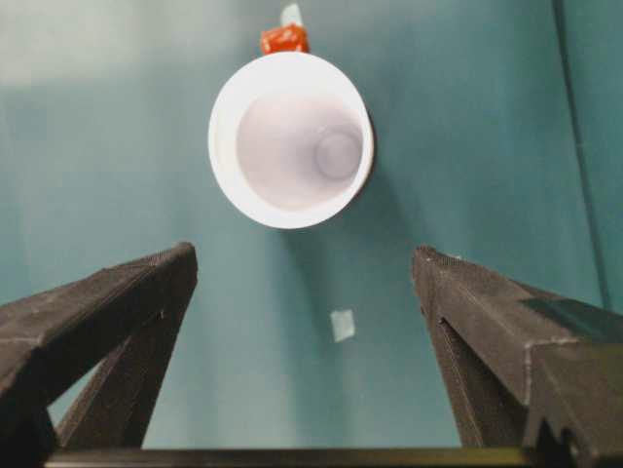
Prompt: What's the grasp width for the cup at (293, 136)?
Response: 7 cm

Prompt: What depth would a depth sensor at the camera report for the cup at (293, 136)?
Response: 32 cm

